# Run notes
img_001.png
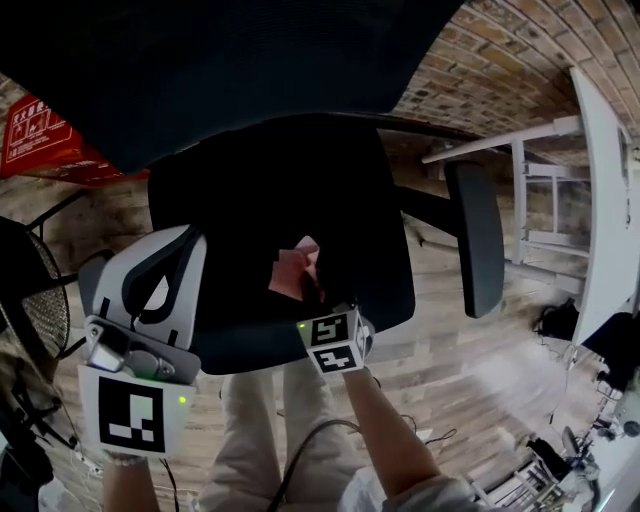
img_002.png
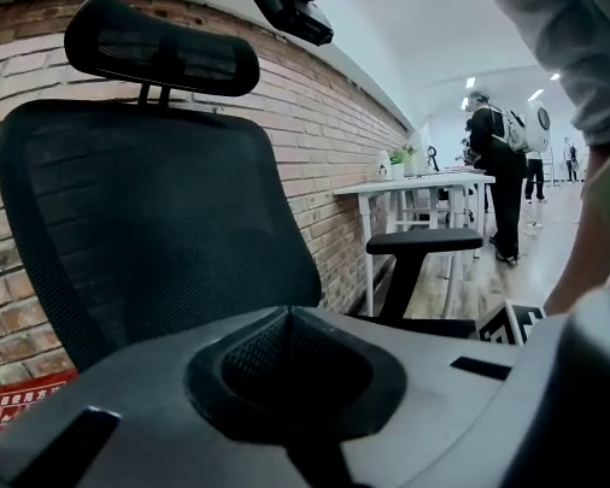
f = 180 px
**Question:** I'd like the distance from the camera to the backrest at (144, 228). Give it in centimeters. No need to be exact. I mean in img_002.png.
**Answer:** 21

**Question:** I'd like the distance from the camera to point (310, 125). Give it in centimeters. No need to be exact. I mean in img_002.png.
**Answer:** 70

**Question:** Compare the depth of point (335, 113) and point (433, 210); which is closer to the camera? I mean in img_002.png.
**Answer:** point (433, 210)

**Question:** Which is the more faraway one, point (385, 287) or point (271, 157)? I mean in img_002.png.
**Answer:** point (385, 287)

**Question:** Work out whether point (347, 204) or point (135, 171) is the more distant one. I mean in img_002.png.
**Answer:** point (347, 204)

